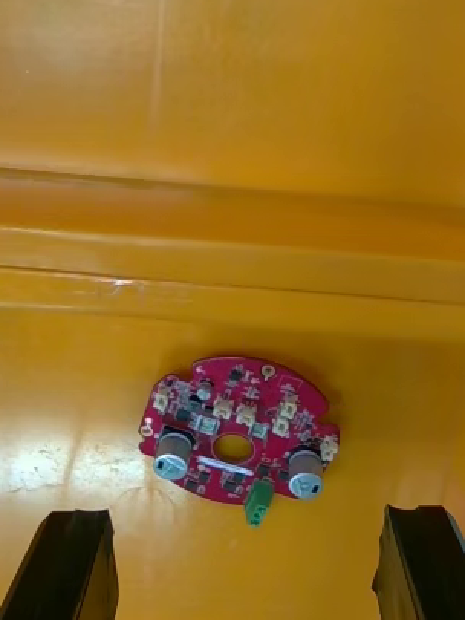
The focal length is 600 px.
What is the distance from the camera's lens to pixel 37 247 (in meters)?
0.202

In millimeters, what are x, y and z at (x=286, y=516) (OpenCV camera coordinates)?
(28, 106, 324)

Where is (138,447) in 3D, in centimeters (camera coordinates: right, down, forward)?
(-4.7, 6.8, 30.9)

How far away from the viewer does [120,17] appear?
23.0 centimetres

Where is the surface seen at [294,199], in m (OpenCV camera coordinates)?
(0.026, -0.047, 0.253)

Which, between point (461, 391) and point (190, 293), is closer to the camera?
point (190, 293)

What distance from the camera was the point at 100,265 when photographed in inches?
8.04

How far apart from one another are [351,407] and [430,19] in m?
0.178

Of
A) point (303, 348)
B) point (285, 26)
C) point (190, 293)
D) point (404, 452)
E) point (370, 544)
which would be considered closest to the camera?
point (190, 293)

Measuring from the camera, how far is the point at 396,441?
0.302m

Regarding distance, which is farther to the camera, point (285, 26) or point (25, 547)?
point (25, 547)

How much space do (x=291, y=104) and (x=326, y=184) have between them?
0.037 meters

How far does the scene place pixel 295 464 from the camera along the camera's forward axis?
28.8cm

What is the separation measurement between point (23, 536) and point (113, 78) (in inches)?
9.54

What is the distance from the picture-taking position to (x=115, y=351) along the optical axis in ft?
0.944

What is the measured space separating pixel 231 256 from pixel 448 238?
8.5 centimetres

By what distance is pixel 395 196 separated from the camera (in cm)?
25.5

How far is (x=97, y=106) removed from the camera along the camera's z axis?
24.4 cm

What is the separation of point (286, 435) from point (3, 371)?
13.8 centimetres

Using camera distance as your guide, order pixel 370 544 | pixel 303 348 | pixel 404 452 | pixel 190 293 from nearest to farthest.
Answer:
pixel 190 293, pixel 303 348, pixel 404 452, pixel 370 544

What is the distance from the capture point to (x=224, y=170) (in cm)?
25.3

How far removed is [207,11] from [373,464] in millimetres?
226

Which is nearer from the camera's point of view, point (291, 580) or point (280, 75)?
point (280, 75)
